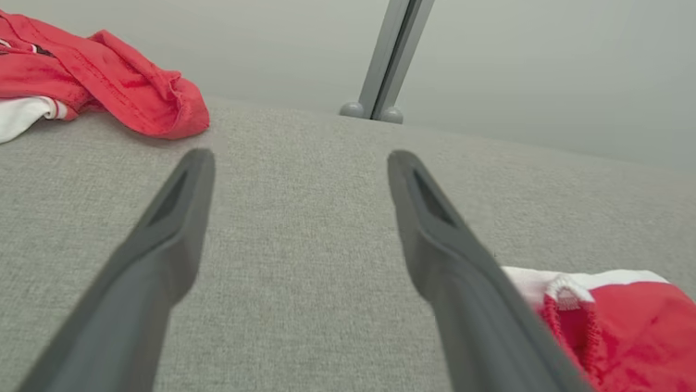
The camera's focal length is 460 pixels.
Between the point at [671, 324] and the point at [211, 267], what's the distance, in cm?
approx 24.7 cm

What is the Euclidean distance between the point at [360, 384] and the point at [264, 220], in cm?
That's roughly 11.3 cm.

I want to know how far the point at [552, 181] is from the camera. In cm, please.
That's 43.1 cm.

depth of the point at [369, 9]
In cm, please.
Its depth is about 64.4 cm.

